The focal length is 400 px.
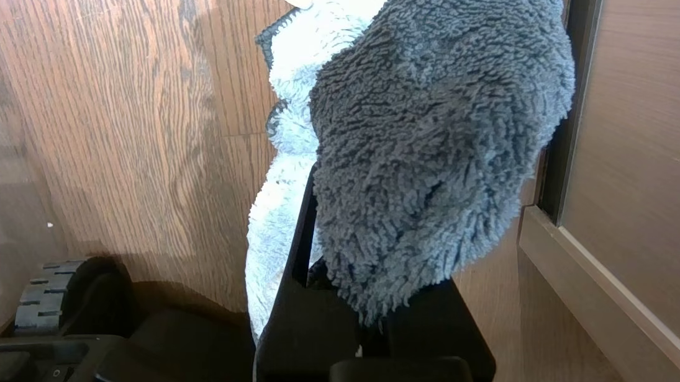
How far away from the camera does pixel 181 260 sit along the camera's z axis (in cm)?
53.1

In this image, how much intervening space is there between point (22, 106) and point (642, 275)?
25.25 inches

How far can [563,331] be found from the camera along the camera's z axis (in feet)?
1.780

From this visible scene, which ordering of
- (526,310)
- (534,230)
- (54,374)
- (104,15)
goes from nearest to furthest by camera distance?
(54,374) < (104,15) < (534,230) < (526,310)

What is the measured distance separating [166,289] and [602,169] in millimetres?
544

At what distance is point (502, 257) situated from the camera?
539mm

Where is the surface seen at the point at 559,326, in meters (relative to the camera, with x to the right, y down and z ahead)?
(0.290, 0.179, 0.541)

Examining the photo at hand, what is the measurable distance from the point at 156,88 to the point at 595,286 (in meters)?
0.490

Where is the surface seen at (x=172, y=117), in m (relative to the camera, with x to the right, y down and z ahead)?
(-0.194, -0.086, 0.445)

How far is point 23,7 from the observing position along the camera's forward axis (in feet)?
1.263

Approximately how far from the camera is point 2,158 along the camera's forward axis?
1.491 feet

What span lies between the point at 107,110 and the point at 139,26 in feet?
0.343

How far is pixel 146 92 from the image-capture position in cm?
43.1

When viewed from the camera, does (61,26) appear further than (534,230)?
No

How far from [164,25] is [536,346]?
2.048ft

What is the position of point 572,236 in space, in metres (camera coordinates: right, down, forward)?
(0.245, 0.048, 0.431)

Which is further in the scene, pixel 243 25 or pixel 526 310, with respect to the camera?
pixel 526 310

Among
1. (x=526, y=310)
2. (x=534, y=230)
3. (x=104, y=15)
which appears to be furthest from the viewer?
(x=526, y=310)

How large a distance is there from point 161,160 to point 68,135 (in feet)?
0.361

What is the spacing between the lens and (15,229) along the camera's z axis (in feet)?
1.632

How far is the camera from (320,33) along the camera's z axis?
0.484 feet

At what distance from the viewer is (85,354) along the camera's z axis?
35.3 centimetres
